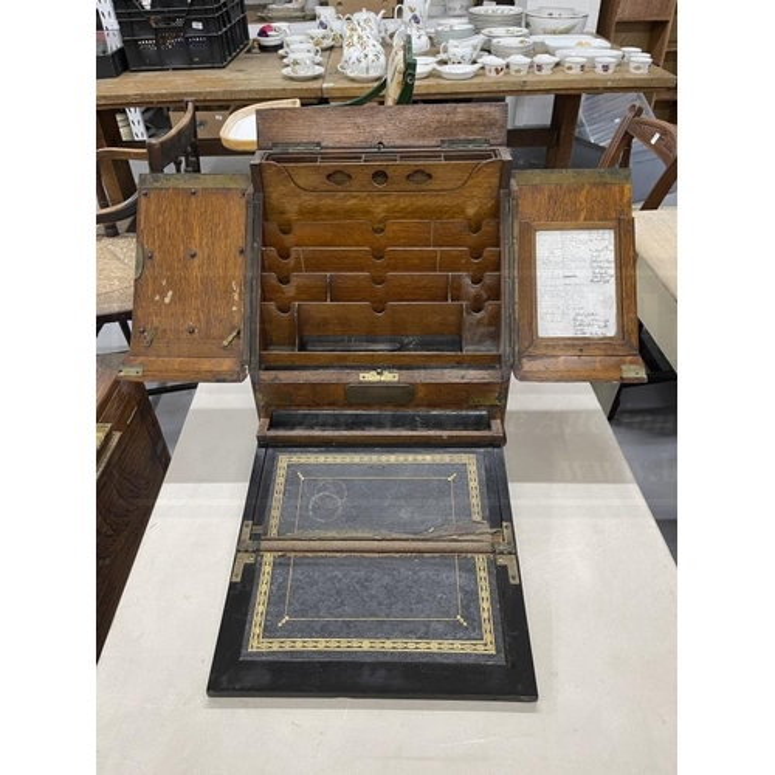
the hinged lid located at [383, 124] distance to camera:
5.5 ft
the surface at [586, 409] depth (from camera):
6.1 ft
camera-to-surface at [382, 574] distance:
5.1 ft
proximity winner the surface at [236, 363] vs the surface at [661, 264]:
the surface at [236, 363]
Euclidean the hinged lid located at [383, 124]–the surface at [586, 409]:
2.1 ft
